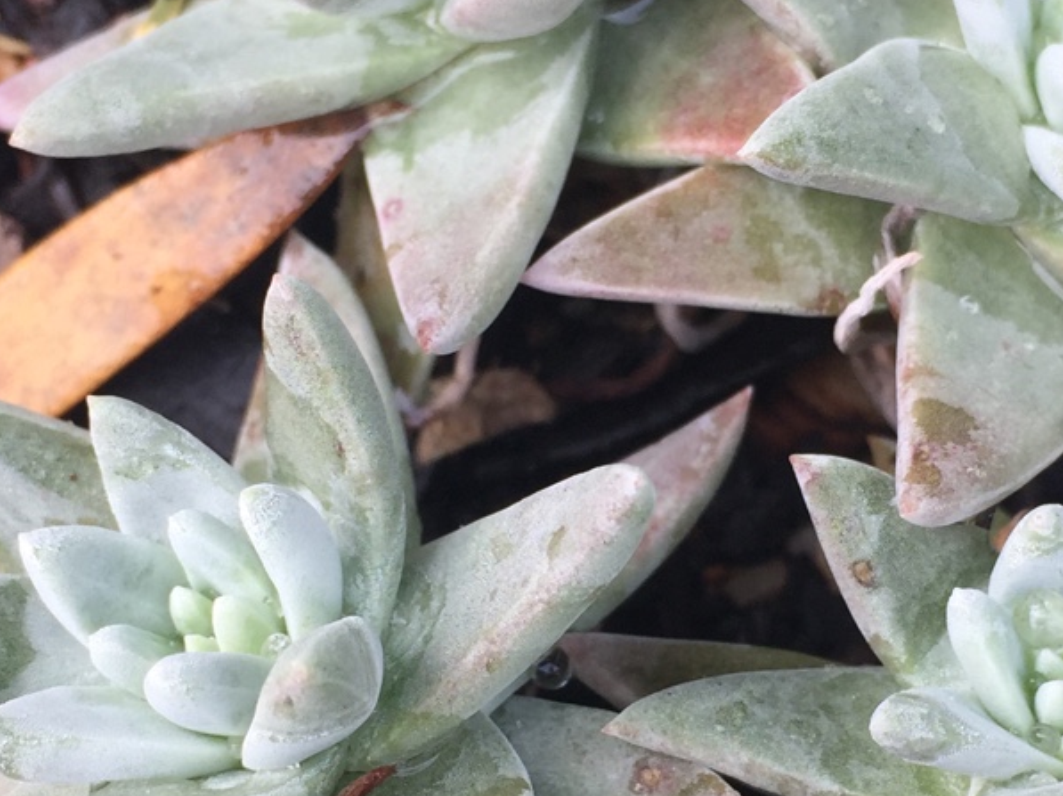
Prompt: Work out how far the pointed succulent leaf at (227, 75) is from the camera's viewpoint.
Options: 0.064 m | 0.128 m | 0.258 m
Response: 0.258 m

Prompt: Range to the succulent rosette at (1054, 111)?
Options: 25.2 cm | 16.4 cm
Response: 25.2 cm

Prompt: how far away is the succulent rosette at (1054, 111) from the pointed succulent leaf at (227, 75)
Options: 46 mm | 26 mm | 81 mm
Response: 81 mm

